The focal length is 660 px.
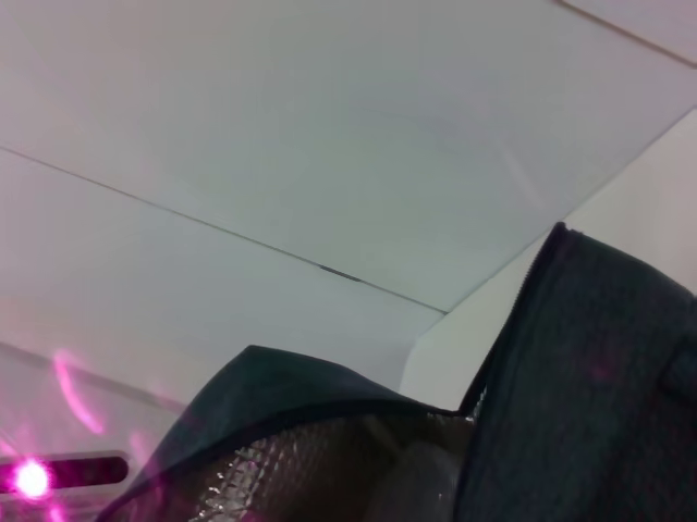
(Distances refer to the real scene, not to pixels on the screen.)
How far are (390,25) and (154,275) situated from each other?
478 millimetres

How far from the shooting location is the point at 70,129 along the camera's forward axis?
568mm

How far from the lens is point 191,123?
523 mm

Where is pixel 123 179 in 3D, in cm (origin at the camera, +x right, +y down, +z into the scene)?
(-21.5, -7.8, 61.4)

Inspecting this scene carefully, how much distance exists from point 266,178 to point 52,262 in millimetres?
391

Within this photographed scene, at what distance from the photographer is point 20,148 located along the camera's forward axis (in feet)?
1.998

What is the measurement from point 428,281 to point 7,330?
0.858 m

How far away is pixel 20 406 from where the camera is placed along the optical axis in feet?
4.235

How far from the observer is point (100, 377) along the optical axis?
4.315 feet

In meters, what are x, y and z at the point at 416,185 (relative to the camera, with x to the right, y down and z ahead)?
(0.048, -0.063, 0.525)

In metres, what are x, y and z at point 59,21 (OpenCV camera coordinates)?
(-0.206, -0.169, 0.463)

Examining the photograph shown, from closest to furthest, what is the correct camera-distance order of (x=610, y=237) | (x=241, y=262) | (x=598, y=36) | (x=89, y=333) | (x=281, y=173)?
(x=598, y=36) → (x=610, y=237) → (x=281, y=173) → (x=241, y=262) → (x=89, y=333)

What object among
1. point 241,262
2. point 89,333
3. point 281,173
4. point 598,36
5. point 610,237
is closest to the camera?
point 598,36

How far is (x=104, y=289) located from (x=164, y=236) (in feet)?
0.687

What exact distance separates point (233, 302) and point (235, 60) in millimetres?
385

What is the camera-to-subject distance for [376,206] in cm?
55.9

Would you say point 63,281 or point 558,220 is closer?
point 558,220

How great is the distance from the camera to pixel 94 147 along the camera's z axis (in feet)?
1.905

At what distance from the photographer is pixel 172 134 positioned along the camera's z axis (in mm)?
541

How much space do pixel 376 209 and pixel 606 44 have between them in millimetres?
236

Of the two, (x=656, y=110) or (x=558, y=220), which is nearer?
(x=656, y=110)

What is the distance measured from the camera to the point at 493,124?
0.452 meters

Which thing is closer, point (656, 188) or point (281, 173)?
point (656, 188)
